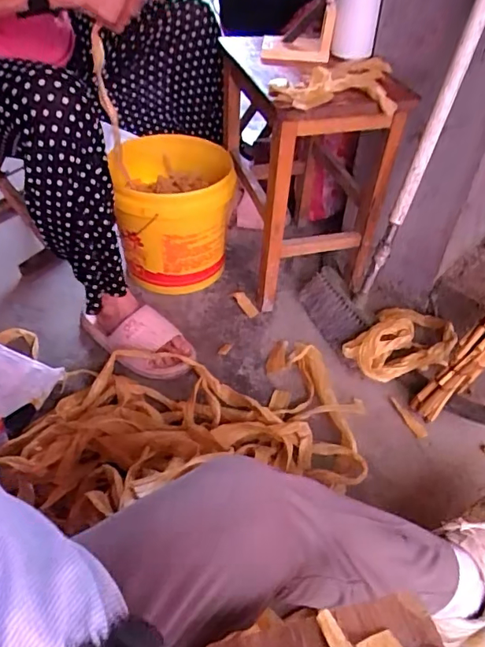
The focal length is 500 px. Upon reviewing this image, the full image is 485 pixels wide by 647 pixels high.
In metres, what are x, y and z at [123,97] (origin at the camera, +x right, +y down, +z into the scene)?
(-0.239, -0.454, 1.009)

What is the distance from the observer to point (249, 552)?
0.37 meters

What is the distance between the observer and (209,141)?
1088 millimetres

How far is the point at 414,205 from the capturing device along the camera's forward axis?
0.99m

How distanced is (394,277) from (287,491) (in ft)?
2.50

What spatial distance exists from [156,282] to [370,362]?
1.519 feet

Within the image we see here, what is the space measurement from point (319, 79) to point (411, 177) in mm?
209

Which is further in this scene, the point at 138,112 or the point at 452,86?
the point at 138,112

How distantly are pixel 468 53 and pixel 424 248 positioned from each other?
0.39 metres

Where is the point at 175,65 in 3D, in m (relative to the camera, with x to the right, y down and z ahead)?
(-0.132, -0.507, 0.988)

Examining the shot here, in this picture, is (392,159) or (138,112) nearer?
(392,159)

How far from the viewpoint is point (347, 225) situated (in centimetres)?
102.6

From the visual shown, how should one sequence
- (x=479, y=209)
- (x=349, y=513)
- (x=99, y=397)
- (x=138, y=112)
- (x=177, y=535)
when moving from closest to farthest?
1. (x=177, y=535)
2. (x=349, y=513)
3. (x=99, y=397)
4. (x=479, y=209)
5. (x=138, y=112)

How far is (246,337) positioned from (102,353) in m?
0.28

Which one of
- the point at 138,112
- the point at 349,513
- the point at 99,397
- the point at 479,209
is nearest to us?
the point at 349,513

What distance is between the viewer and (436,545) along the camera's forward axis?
1.823 ft

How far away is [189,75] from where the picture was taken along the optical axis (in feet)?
3.39

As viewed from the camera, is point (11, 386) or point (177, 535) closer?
point (177, 535)

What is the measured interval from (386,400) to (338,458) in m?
0.16

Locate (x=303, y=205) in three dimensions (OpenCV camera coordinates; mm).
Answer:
(159, -309, 1310)

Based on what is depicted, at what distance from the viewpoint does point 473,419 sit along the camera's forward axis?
799 mm

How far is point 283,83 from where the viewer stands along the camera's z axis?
0.79 metres

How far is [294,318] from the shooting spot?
1.02 meters
